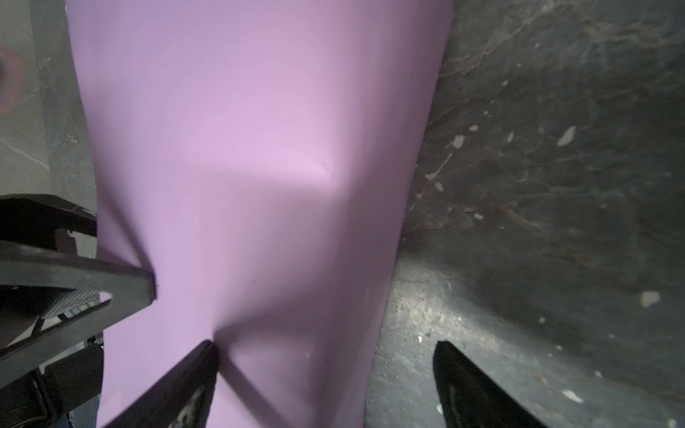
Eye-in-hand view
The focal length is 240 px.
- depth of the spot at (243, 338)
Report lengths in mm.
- About 88 millimetres from the camera.
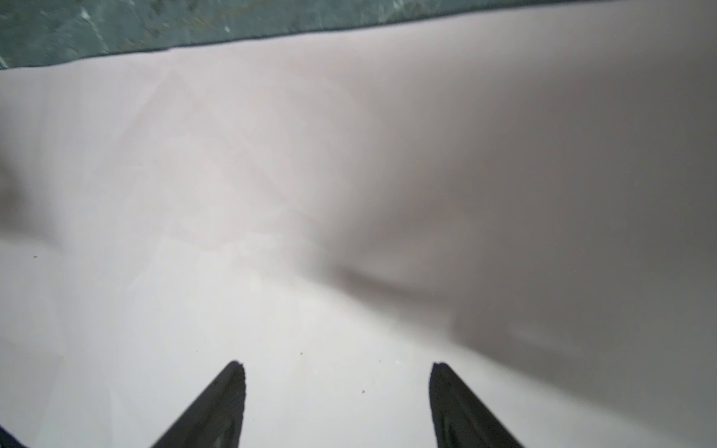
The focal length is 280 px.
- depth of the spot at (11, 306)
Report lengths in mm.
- About 225 millimetres from the camera.
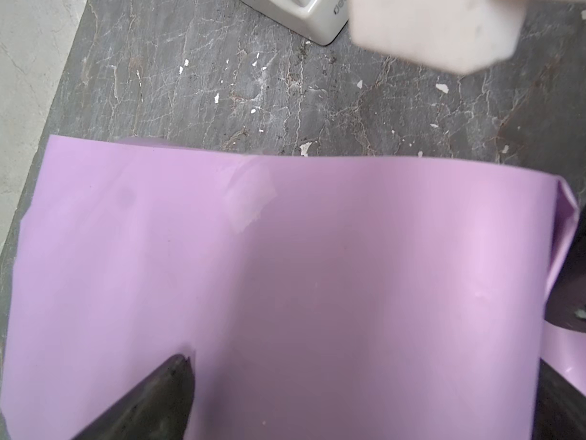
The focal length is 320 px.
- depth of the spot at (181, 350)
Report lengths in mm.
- About 113 millimetres from the camera.
